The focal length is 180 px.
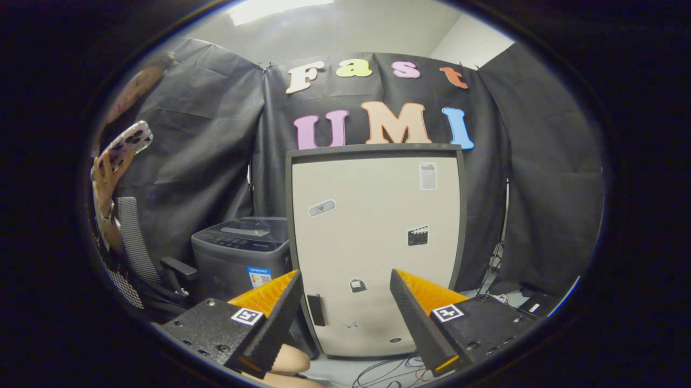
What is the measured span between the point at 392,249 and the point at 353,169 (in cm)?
21.6

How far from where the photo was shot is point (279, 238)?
21.22 inches

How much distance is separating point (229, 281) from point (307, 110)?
3.161 ft

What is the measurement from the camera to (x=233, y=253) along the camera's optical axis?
413 millimetres

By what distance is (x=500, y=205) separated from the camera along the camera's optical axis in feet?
2.39

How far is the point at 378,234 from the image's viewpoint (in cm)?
36.9

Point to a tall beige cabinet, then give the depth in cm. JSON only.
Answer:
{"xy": [377, 242], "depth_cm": 37.0}

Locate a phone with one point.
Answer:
(126, 143)

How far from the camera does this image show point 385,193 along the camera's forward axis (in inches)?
14.31

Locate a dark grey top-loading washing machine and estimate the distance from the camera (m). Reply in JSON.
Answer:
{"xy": [241, 253], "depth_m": 0.412}

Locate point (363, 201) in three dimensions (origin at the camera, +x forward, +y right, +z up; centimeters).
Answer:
(36.9, 2.8, -0.2)

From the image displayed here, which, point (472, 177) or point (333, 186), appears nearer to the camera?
point (333, 186)

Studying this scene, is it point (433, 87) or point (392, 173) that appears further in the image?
point (433, 87)

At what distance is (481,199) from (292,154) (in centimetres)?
90.0

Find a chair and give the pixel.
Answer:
(141,253)

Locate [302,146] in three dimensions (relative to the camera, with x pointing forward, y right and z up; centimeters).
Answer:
(83.2, -24.0, 31.7)

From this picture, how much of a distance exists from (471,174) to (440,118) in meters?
0.37

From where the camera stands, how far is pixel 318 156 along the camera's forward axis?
375mm

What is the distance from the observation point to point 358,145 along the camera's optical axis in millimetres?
359

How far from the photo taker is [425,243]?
0.36 meters
